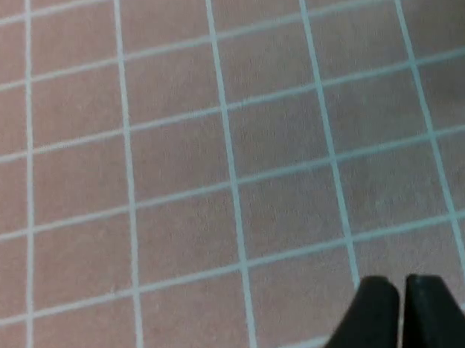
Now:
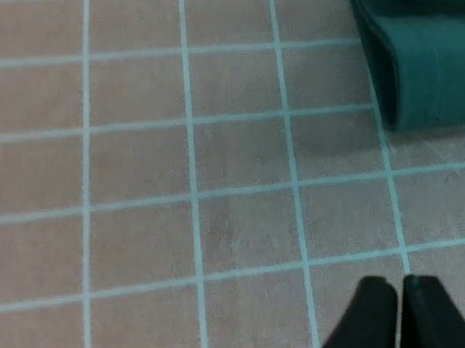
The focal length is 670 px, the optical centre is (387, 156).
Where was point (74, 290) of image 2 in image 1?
[232, 260]
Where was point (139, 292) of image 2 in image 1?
[292, 258]
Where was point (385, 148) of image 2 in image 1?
out of view
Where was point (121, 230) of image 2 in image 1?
[268, 199]
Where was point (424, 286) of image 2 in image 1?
on the gripper
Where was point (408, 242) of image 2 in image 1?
out of view
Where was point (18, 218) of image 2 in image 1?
[173, 198]
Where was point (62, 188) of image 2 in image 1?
[208, 165]
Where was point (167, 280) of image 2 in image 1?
[318, 245]
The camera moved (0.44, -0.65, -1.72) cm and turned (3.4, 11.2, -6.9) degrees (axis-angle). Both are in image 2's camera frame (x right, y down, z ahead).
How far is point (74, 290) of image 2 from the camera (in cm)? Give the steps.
In image 1: (232, 260)
Lens distortion: small
Corrected for the turn = (232, 260) rotated by (-3.4, -11.2, 6.9) degrees = (68, 281)
Shift in y = 281 − 290 = -9 px, too small to triangulate
Depth by eye ≈ 29.3 cm
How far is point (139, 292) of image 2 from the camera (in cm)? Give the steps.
In image 1: (292, 258)
Lens distortion: small
Corrected for the turn = (292, 258) rotated by (-3.4, -11.2, 6.9) degrees = (136, 284)
Shift in y = 284 − 292 = -8 px, too small to triangulate
Depth by eye ≈ 29.7 cm
